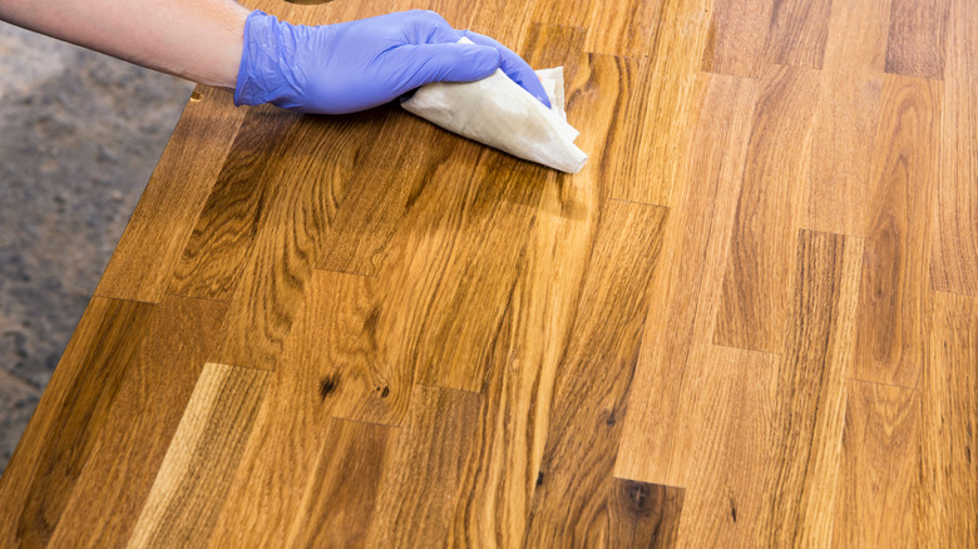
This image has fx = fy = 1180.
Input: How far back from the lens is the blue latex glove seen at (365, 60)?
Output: Somewhere near 84.9 cm.
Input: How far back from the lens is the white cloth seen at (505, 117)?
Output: Somewhere near 84.1 cm.
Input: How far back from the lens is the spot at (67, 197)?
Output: Somewhere near 99.6 cm.
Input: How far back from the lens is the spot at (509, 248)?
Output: Somewhere near 82.2 cm.
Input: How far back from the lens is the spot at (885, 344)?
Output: Somewhere near 77.2 cm.
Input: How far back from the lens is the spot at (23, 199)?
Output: Somewhere near 99.2 cm.
